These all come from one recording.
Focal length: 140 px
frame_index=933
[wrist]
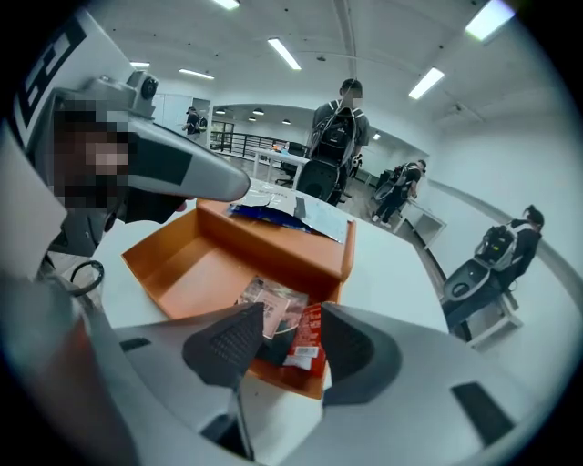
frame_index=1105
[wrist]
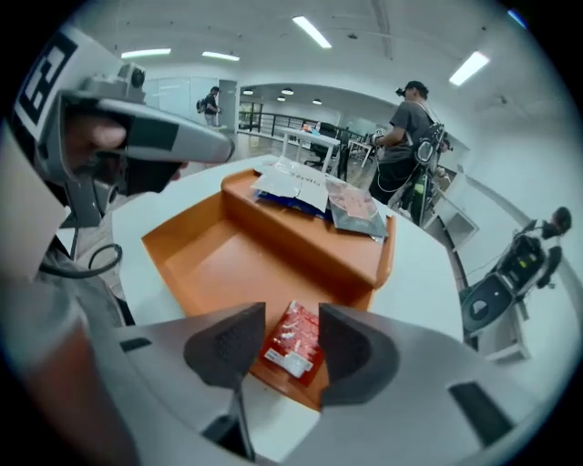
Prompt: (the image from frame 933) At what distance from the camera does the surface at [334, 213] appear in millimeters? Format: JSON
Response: {"value_mm": 236}

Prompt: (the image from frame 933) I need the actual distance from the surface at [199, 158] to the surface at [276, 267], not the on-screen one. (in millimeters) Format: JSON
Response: {"value_mm": 145}

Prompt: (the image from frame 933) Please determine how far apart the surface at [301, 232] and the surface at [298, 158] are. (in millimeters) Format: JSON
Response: {"value_mm": 2116}

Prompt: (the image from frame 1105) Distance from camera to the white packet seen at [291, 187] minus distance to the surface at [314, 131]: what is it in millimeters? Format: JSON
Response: {"value_mm": -1631}

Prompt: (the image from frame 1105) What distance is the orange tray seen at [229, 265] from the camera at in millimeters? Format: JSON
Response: {"value_mm": 163}

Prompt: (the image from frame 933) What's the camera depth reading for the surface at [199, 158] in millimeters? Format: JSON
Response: {"value_mm": 64}

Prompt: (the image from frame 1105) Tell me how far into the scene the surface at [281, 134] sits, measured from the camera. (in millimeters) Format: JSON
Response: {"value_mm": 4641}

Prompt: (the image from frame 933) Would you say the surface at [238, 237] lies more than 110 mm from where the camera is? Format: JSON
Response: {"value": true}

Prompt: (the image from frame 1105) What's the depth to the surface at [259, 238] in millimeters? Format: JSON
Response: {"value_mm": 191}

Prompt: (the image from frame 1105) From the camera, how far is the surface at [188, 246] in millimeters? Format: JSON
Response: {"value_mm": 168}

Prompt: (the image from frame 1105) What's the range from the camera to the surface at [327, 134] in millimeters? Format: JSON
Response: {"value_mm": 2466}

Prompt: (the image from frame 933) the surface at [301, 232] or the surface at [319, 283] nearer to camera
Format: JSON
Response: {"value": "surface at [319, 283]"}

